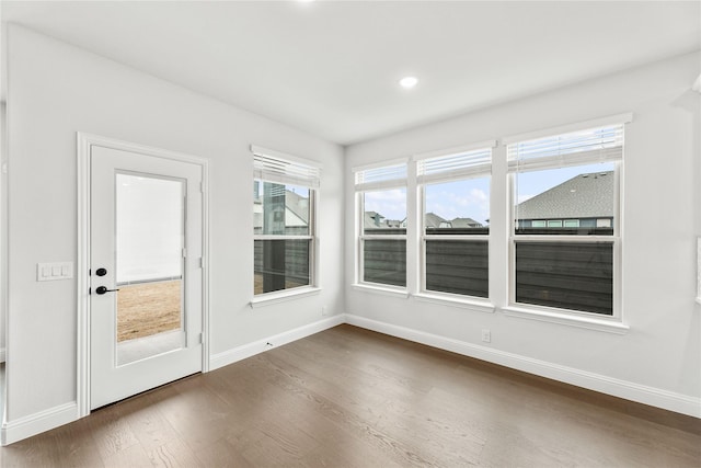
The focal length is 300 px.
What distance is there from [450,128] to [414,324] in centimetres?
250

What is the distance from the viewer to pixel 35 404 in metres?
2.12

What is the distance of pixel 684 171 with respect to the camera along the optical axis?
7.75 feet

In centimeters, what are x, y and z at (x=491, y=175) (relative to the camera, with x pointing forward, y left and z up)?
(335, -156, 64)

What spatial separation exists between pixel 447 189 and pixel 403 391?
2.38 meters

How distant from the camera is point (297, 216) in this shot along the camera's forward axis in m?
4.16

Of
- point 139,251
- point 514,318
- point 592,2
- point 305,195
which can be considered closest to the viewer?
point 592,2

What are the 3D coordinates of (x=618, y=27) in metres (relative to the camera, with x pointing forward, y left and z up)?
(2.04, -1.81, 1.39)

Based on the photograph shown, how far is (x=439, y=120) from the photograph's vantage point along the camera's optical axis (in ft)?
12.0

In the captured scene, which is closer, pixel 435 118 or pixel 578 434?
pixel 578 434

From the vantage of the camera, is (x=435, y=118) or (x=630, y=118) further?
(x=435, y=118)

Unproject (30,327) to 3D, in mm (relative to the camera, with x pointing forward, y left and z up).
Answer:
(2109, 2240, -651)

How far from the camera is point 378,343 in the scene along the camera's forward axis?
3.87 m

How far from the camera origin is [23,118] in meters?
2.08

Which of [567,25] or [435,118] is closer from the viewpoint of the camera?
[567,25]

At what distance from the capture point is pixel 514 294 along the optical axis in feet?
10.8

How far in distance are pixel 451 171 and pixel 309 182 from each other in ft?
6.15

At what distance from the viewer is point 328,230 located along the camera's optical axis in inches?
177

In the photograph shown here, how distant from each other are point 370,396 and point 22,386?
253 centimetres

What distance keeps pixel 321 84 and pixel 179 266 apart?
2194mm

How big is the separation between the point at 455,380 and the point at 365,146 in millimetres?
3255

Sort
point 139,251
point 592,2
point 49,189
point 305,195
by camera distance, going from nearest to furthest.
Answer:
point 592,2 → point 49,189 → point 139,251 → point 305,195

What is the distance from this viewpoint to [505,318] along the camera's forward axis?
324cm
